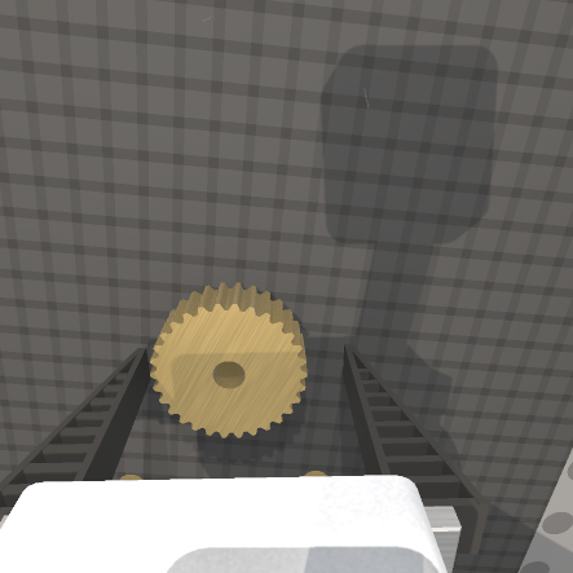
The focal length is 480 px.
lens-to-gear at (234, 340) distance = 15.3cm
the gear at (234, 340)–the spot at (13, 194) distance = 8.3cm
depth of the spot at (511, 302) = 17.0cm
